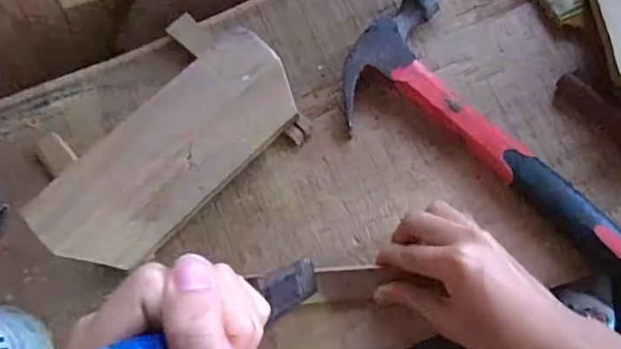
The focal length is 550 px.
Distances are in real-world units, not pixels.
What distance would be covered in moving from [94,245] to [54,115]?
0.560ft

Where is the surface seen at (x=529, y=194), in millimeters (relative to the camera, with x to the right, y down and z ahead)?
(164, 15, 396)

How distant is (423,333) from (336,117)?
0.572 ft

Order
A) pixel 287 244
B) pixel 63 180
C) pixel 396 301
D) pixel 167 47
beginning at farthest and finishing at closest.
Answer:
pixel 167 47 → pixel 287 244 → pixel 396 301 → pixel 63 180

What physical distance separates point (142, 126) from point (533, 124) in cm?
28.5

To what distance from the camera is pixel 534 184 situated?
39.3 centimetres

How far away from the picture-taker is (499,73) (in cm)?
43.2

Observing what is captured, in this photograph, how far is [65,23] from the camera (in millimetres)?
542

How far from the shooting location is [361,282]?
0.39 meters

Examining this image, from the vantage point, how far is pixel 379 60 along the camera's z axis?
41.9cm

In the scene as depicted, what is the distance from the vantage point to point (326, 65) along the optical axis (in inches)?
17.60

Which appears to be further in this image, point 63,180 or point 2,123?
point 2,123

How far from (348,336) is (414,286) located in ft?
0.22

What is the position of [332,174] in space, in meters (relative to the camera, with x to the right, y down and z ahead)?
(0.018, 0.000, 0.425)

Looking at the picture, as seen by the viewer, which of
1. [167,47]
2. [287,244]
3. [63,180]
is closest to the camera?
[63,180]

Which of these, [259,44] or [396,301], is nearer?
[259,44]

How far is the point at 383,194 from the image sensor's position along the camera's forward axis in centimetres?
41.7

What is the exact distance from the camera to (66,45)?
55.8 centimetres

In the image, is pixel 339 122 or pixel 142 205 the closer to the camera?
pixel 142 205

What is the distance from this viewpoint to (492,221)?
40.4cm

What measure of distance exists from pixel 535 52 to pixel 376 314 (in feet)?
0.81

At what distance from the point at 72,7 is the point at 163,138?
0.919 ft

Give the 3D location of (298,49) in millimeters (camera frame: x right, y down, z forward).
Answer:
(-9, -102, 451)
